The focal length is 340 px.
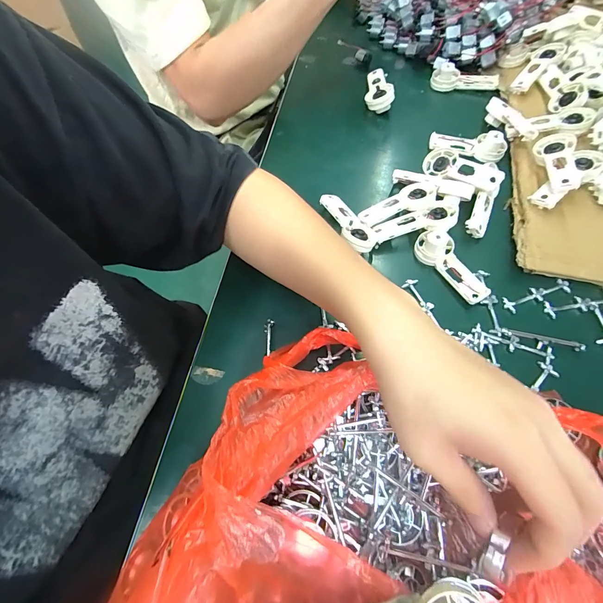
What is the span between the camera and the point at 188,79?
0.478m

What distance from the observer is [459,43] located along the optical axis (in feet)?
1.666

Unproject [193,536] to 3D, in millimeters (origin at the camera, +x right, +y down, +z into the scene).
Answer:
(-67, 145, 208)

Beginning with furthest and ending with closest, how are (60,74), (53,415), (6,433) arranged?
(53,415) → (6,433) → (60,74)

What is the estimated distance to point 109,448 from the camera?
31.4 centimetres

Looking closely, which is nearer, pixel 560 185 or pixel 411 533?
pixel 411 533

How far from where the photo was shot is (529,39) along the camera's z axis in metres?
0.493

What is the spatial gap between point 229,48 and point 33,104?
14.00 inches

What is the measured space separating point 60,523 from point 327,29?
2.587 ft

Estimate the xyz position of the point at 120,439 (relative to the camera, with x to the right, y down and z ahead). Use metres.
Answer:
(-0.172, 0.131, 0.321)

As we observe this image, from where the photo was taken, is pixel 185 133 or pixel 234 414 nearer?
pixel 234 414

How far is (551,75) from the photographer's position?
470 mm

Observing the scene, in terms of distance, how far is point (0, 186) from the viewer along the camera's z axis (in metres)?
0.176

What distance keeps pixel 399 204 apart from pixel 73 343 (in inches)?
13.36

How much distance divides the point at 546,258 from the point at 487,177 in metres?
0.107

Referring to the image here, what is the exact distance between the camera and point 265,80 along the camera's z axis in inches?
18.73

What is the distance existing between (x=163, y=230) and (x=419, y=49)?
515 mm

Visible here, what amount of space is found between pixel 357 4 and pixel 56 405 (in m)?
0.778

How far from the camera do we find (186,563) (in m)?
0.198

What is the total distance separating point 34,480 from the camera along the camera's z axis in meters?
0.269

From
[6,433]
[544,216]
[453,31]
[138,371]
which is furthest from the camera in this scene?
[453,31]

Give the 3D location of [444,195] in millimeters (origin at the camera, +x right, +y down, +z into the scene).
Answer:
(165, -122, 389)

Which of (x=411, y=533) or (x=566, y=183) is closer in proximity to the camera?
(x=411, y=533)
